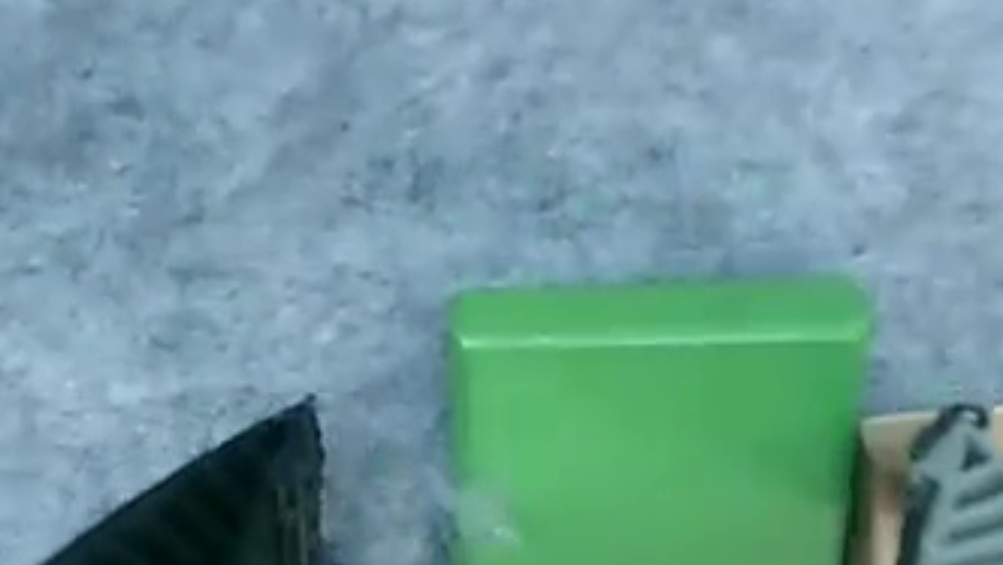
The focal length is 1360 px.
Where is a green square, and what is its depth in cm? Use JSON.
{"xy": [657, 430], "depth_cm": 11.7}
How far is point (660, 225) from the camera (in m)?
0.12
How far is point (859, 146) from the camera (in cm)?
11.6
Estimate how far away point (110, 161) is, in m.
0.12
